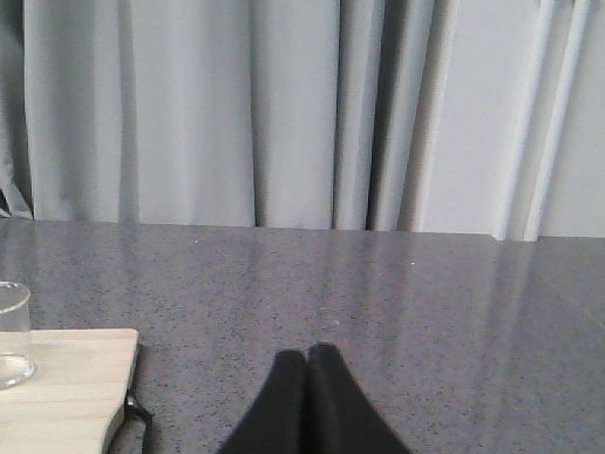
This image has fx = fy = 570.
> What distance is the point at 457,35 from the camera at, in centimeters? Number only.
76.1
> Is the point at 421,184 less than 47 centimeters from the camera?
nope
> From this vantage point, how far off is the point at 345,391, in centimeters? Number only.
9.3
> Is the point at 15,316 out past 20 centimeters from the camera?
yep
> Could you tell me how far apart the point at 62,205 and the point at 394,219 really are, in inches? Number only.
18.2
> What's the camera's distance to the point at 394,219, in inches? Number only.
33.4
